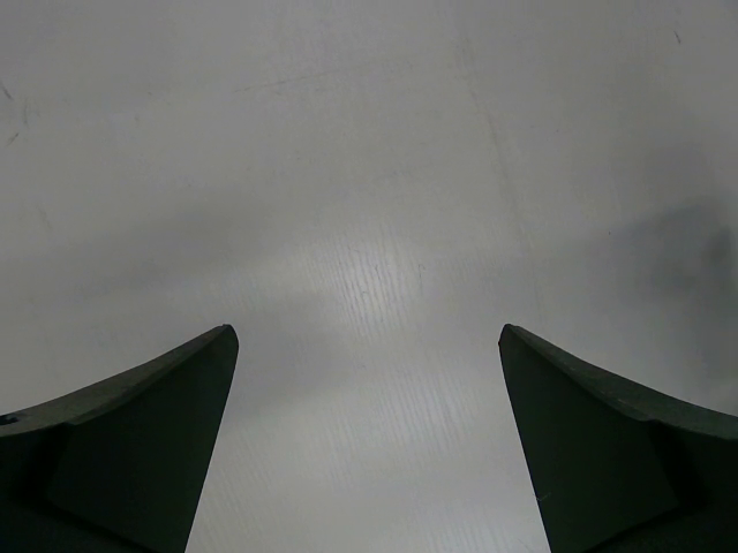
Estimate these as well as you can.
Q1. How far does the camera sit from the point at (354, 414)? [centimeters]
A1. 34.1 centimetres.

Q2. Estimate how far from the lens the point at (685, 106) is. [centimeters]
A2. 41.4 centimetres.

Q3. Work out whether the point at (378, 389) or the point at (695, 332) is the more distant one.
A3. The point at (695, 332).

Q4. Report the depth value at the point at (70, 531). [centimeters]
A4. 7.1 centimetres.

